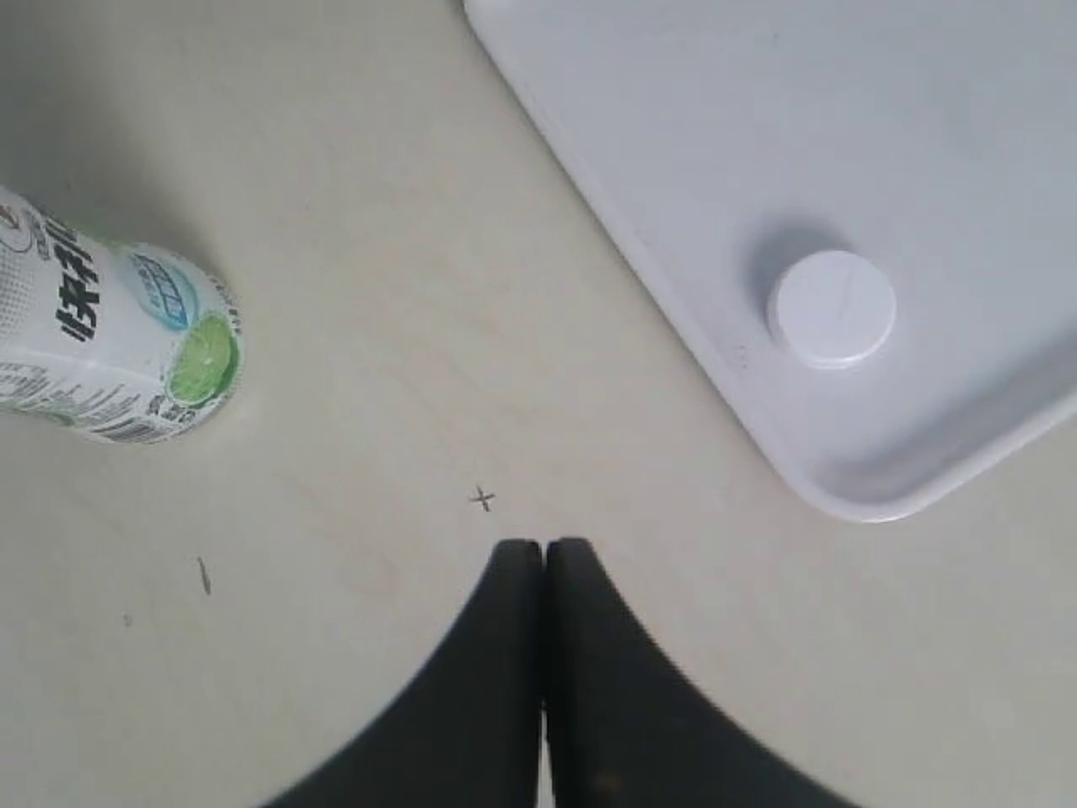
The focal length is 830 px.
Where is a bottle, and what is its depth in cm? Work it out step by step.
Location: (122, 337)
Edges: (76, 430), (131, 244)
Apparent span = sqrt((131 - 76)^2 + (430 - 244)^2) = 194 px
Physical span ≈ 6.0 cm
Depth = focal length * physical span / apparent span = 830 * 6.0 / 194 = 25.7 cm
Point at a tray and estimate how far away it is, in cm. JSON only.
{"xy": [737, 138], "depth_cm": 30.0}
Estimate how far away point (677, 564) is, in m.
0.283
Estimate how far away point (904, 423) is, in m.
0.278
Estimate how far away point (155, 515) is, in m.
0.309
